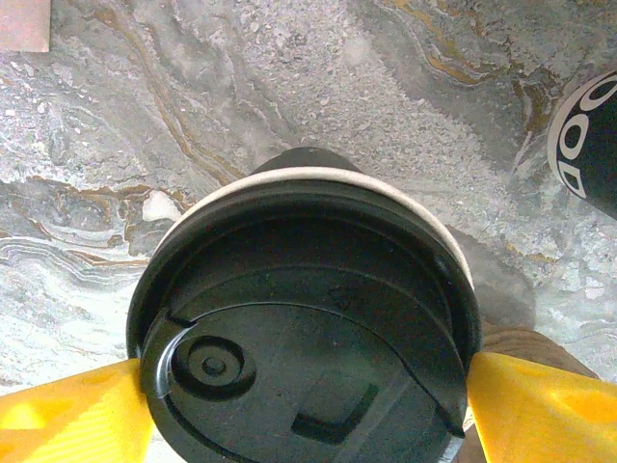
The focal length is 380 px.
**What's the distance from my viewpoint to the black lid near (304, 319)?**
Maybe 7.7 cm.

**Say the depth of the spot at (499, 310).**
That's 23.0 cm.

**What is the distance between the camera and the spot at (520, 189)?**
Roughly 20.1 cm from the viewpoint.

